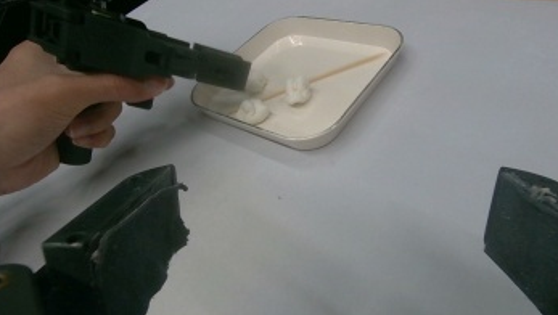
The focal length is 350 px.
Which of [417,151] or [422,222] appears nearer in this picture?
[422,222]

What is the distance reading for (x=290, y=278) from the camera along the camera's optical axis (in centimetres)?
19.1

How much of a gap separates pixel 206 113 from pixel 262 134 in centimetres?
6.6

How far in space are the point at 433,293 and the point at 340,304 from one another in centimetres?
4.6

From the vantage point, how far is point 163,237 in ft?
0.265

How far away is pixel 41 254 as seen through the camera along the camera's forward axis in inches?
10.09

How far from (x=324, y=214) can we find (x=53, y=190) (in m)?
0.237

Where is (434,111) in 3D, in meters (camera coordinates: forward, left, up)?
(0.244, -0.112, 0.033)

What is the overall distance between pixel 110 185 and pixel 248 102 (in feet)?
0.428

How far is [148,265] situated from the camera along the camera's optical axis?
7.5 centimetres

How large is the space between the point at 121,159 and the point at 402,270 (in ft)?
0.806

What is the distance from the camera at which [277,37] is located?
0.370 m

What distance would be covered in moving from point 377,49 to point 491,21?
0.333 ft

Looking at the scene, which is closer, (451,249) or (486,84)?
(451,249)

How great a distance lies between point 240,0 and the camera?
48.3 centimetres

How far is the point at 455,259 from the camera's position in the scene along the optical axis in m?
0.172

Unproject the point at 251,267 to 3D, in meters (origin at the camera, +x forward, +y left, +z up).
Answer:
(0.202, 0.016, -0.064)

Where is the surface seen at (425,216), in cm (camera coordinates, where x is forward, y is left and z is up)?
(19.2, -8.3, -3.3)

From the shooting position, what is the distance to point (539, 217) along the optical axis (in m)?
0.070

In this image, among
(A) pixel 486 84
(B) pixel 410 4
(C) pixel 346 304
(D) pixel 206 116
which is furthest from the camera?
(B) pixel 410 4

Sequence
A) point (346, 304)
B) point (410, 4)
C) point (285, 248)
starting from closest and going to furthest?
point (346, 304)
point (285, 248)
point (410, 4)

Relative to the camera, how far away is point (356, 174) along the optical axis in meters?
0.227
